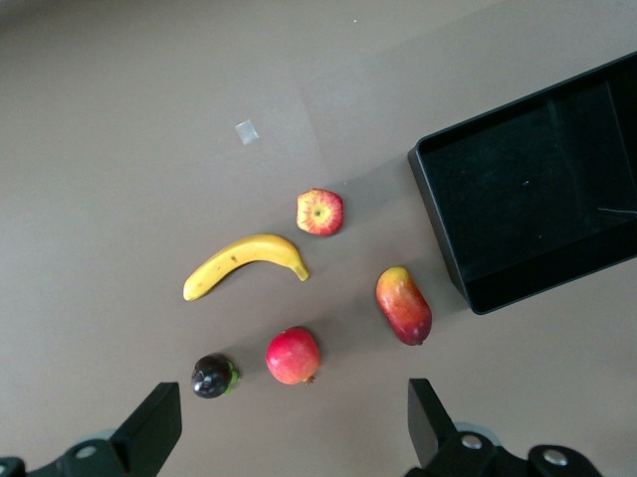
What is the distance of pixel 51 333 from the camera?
0.610 m

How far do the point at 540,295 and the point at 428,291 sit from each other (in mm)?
176

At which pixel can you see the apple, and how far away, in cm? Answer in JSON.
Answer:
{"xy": [320, 212], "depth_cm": 51.6}

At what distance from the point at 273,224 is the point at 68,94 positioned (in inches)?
13.65

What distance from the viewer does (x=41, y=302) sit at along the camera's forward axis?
23.67 inches

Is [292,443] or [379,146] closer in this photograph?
[379,146]

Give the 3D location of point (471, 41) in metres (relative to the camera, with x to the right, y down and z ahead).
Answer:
(0.210, -0.283, 0.536)

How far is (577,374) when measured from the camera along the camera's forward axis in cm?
61.6

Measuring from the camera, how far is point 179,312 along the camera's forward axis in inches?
23.75

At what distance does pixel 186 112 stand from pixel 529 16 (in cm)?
49.9

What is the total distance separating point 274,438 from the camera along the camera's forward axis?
639 millimetres

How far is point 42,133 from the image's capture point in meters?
0.558

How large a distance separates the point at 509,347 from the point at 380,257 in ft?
0.834

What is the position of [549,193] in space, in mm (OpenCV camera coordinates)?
(339, -74, 568)

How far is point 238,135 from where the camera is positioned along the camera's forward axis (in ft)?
1.833

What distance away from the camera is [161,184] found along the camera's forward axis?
0.570m

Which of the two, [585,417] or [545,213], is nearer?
[545,213]

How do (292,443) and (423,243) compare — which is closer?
(423,243)
